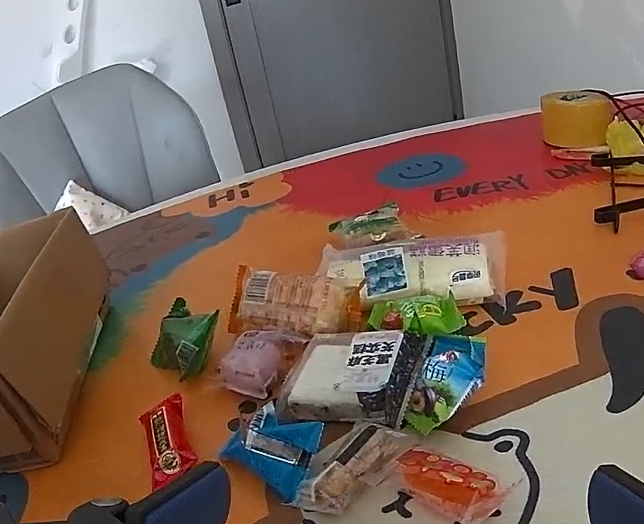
the spot at pixel (481,33) vs the spot at pixel (167,225) nearer camera = The spot at pixel (167,225)
the spot at pixel (590,101) z-depth = 53.6 cm
nearer of the spot at pixel (46,128) and the spot at pixel (443,111) = The spot at pixel (46,128)
proximity winner the spot at pixel (593,118) vs the spot at pixel (444,335) = The spot at pixel (444,335)
